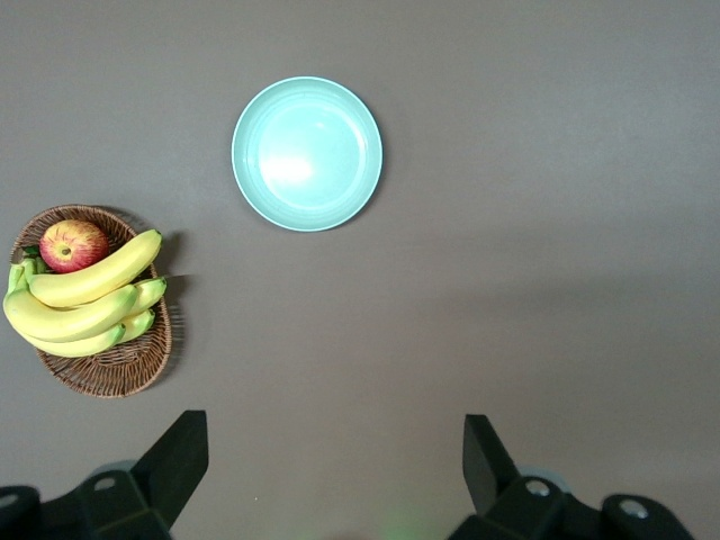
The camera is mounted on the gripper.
What's the distance between the plate at (x=306, y=140) and the brown wicker basket at (x=124, y=370)?
[A] 70.8 centimetres
[B] 43.1 centimetres
B
Say which is nearer to the lens: the red-yellow apple or the brown wicker basket.
[A] the brown wicker basket
[B] the red-yellow apple
B
Tell me the width of the plate at (x=306, y=140) in the real world.
[A] 19.8 centimetres
[B] 11.6 centimetres
[C] 6.8 centimetres
[D] 33.8 centimetres
A
